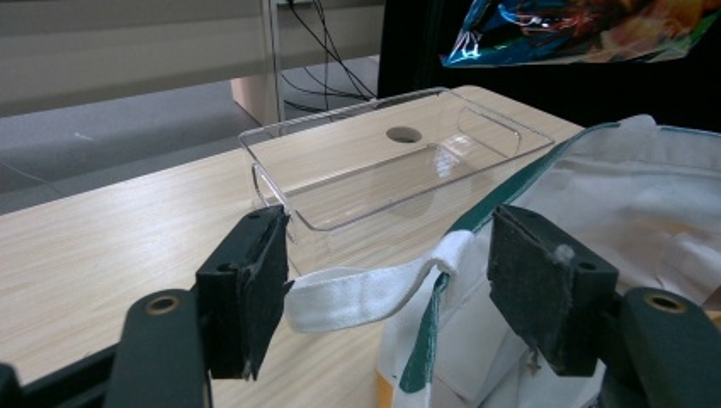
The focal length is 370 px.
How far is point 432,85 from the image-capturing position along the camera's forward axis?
1.411m

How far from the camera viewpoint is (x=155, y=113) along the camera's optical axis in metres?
1.896

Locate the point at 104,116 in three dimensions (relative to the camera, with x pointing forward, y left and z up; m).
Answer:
(1.828, 1.276, 0.440)

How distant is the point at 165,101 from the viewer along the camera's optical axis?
201.2cm

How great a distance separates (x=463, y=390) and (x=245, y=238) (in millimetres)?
186

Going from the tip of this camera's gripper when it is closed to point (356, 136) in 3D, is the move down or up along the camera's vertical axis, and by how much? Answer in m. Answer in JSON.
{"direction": "up", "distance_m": 0.098}

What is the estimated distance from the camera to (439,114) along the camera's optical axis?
1.829ft

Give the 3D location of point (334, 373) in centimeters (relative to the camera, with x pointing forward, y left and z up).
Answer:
(23.9, 1.7, -10.9)

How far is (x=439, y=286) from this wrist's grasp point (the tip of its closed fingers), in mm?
29

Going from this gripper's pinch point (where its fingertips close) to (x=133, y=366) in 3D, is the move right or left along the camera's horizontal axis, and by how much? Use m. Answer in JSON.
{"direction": "left", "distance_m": 0.041}

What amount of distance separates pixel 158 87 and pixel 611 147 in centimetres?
147.0

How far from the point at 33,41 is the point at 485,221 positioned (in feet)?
4.700

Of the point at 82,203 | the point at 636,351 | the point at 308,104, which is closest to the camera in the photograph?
the point at 636,351

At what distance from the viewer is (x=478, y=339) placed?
0.792 ft

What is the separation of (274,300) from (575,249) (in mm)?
67

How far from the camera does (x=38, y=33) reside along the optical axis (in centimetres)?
106.1

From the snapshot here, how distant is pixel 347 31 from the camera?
1.682m

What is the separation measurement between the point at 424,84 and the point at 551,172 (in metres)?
1.261

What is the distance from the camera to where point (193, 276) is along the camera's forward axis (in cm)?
29.7

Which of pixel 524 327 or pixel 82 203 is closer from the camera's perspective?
pixel 524 327

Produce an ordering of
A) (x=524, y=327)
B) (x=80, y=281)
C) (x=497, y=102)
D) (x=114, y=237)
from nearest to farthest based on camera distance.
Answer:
(x=524, y=327), (x=80, y=281), (x=114, y=237), (x=497, y=102)

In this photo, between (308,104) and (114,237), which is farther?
(308,104)

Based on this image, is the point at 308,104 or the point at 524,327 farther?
the point at 308,104

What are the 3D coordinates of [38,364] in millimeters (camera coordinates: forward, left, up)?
(234, 206, -102)

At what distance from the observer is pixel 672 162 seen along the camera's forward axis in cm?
25.1

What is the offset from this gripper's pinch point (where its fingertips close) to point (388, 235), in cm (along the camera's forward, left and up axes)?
(23.3, -1.6, -2.1)

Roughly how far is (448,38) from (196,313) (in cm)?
141.5
